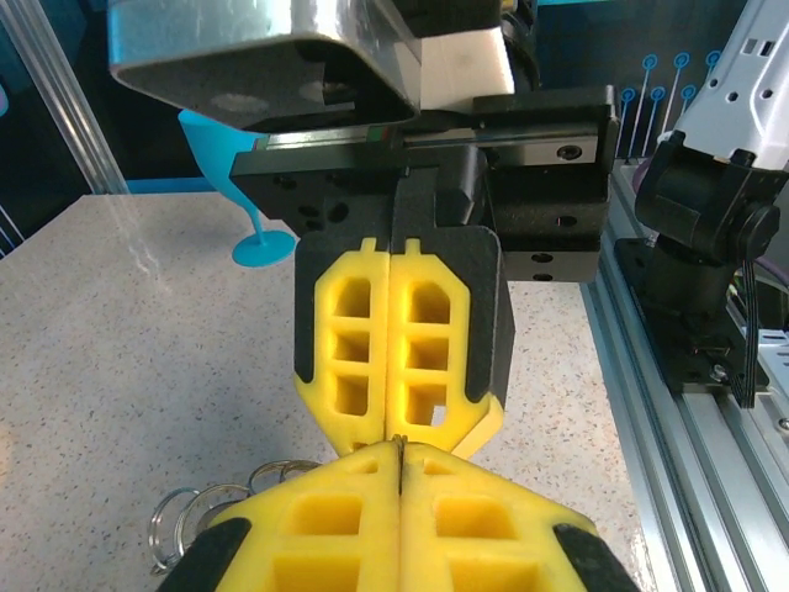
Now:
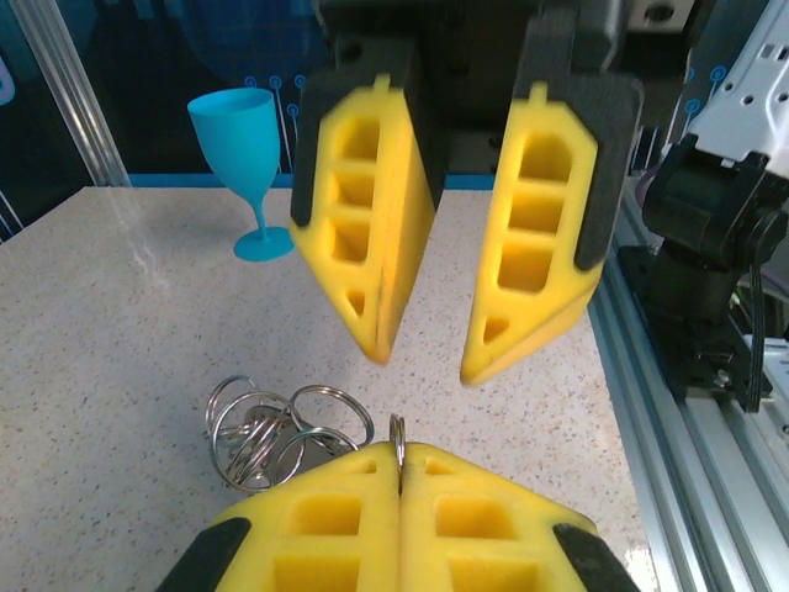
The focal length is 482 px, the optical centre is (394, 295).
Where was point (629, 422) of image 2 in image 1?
[626, 420]
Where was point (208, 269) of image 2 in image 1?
[208, 276]
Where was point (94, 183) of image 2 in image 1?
[92, 191]
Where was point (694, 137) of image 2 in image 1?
[682, 135]
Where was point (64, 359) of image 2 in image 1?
[70, 373]
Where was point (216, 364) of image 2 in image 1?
[218, 373]
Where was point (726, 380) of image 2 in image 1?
[723, 375]
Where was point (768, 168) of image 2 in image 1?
[755, 165]
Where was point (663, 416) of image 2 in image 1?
[661, 412]
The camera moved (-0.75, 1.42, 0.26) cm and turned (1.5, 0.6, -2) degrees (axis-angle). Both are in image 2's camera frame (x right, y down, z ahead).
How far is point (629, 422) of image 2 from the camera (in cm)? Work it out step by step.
Match in image 1: (626, 420)
Lens distortion: small
Without the rotation = (626, 420) rotated by (-1.5, -0.6, 2) degrees = (617, 441)
Shift in y = 441 - 422 = 19 px
Pixels from centre = 441 - 295 = 146 px
Depth = (focal length × move down - pixels from centre × move ahead) / shift = (482 × 1.42 - 146 × 0.26) / 19 = (684.44 - 37.96) / 19 = 646.48 / 19 = 34.0 cm
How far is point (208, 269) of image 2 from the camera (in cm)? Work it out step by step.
Match in image 1: (208, 276)
Lens distortion: small
Without the rotation = (208, 276) rotated by (-1.5, -0.6, 2) degrees = (203, 282)
Shift in y = 282 - 269 = 13 px
Pixels from centre = 282 - 295 = -13 px
Depth = (focal length × move down - pixels from centre × move ahead) / shift = (482 × 1.42 - (-13) × 0.26) / 13 = (684.44 - (-3.38)) / 13 = 687.82 / 13 = 52.9 cm
